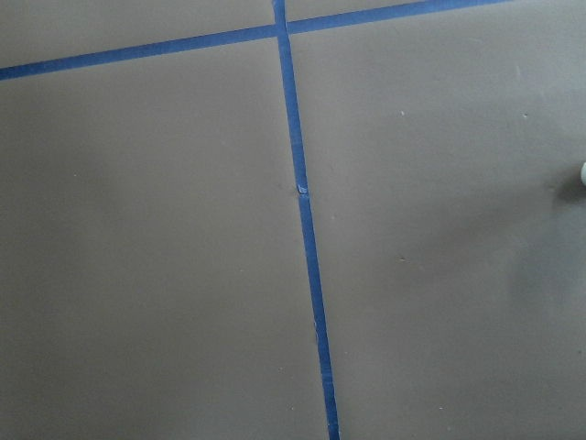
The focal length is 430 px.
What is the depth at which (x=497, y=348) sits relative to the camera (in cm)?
37.0

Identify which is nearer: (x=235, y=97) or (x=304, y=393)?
(x=235, y=97)

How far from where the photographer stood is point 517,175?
354mm

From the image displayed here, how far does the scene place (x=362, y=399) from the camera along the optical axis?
1.246ft

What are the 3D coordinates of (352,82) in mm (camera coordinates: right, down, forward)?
(48, -115, 351)

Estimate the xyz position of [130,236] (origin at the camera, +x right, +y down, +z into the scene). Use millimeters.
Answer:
(-142, 13, 371)

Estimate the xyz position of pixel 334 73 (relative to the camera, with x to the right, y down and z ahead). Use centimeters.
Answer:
(3.4, -12.2, 35.0)

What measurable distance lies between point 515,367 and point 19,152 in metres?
0.469

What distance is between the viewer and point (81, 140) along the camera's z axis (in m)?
0.364

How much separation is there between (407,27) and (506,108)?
0.342ft

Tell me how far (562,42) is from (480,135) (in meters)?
0.096

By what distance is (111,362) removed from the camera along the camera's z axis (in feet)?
1.261

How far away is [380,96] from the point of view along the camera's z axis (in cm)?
35.1

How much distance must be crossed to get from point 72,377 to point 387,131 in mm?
355

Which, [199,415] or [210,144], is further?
[199,415]

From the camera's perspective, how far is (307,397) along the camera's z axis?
38.1 cm

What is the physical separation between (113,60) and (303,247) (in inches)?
8.77

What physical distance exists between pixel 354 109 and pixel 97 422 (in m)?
0.363

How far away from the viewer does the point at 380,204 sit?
361 millimetres

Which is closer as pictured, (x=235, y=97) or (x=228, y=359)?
(x=235, y=97)

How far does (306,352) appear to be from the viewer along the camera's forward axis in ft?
1.237
